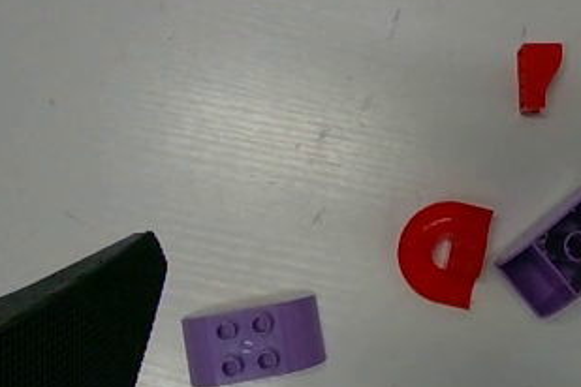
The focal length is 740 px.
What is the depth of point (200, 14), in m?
0.361
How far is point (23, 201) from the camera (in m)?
0.349
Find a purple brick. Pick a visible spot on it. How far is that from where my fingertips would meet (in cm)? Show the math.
Where the fingertips would meet: pixel (368, 250), depth: about 14.9 cm
Purple brick: pixel (260, 340), depth: about 32.6 cm
Forward = object depth - fingertip depth = 32.6 - 14.9 = 17.7 cm
Right of the fingertips: about -5.5 cm
Down from the fingertips: about 6.2 cm
Total distance = sqrt(forward^2 + right^2 + down^2) = sqrt(17.7^2 + (-5.5)^2 + 6.2^2) = 19.5 cm
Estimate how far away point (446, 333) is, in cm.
34.7
